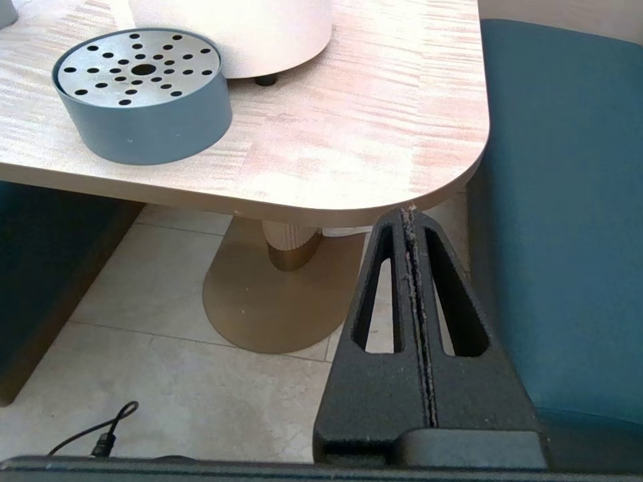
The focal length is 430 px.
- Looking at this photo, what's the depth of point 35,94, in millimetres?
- That's 406 millimetres.
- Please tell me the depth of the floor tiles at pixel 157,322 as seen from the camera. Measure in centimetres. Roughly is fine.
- It's about 108 centimetres away.
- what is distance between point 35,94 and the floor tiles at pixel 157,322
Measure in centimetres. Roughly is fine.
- Close to 77 centimetres.
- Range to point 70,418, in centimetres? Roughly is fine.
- About 95 centimetres from the camera.
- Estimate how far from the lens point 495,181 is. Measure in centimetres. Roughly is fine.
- Close to 80 centimetres.
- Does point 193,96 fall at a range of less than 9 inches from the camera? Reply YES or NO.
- NO
